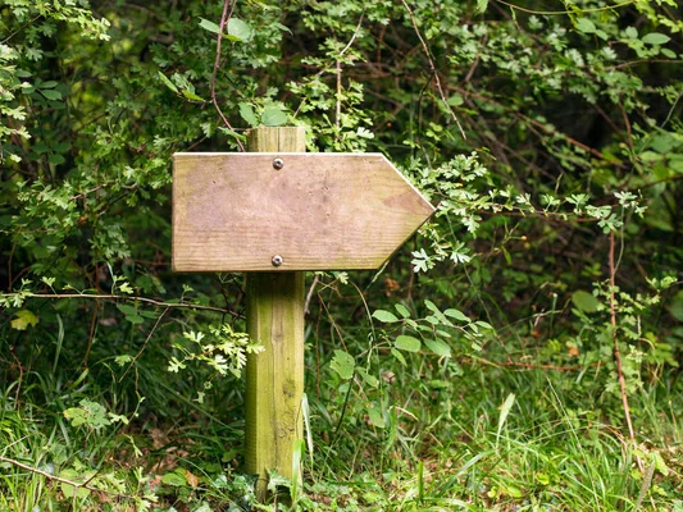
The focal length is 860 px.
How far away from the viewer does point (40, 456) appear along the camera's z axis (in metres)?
2.82

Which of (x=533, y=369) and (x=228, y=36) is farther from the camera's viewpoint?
(x=533, y=369)

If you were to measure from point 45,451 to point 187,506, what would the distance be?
0.52 m

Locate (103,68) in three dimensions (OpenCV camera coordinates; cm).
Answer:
(-109, -86, 391)

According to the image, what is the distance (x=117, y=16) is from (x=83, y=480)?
2.99 m

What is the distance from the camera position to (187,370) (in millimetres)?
3630

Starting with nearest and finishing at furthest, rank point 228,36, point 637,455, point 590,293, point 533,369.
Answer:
point 228,36, point 637,455, point 533,369, point 590,293

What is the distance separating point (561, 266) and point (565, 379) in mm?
1751

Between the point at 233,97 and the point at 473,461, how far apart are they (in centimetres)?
154

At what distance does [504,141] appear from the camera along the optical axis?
5106 millimetres

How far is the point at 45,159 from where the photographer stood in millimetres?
3761

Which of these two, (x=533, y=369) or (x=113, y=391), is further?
(x=533, y=369)

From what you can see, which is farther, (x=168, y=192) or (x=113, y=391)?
(x=168, y=192)

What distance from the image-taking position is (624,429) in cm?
358

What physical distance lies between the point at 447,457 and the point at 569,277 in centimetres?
232

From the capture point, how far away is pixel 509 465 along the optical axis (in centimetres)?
308

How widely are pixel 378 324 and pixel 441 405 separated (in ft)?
2.43

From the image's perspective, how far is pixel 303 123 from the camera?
291 cm

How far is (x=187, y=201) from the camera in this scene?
2276mm

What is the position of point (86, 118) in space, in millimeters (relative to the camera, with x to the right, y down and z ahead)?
(-1296, -700, 4357)

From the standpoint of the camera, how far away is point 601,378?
3.87 m

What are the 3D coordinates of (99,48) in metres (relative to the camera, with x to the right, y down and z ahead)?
(-1.14, -0.98, 4.04)

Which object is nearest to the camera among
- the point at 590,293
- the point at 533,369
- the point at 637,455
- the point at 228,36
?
the point at 228,36
